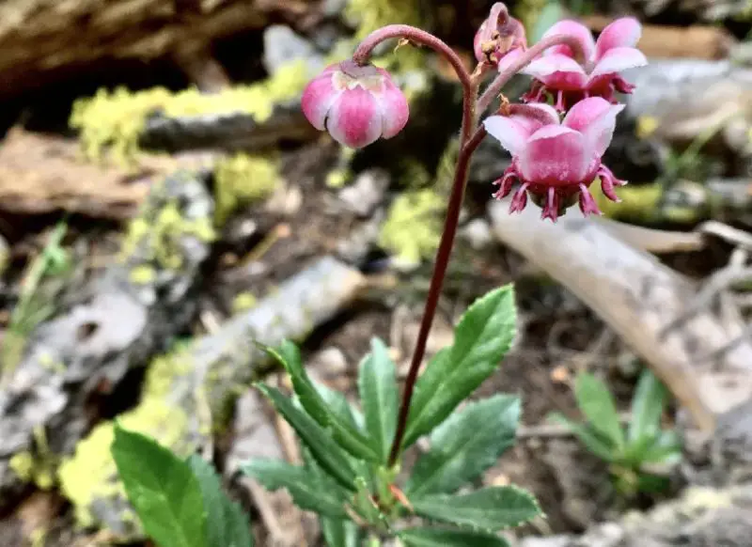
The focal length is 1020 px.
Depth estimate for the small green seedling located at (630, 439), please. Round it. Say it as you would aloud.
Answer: Thirty centimetres
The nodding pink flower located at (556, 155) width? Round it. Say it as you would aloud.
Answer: Two centimetres
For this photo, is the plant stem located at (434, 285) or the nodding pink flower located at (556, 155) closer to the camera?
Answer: The nodding pink flower
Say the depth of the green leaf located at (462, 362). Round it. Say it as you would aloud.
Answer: Twenty-two centimetres
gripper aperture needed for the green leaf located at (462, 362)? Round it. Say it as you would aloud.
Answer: One centimetre
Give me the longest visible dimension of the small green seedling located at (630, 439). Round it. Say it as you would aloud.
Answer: Four centimetres
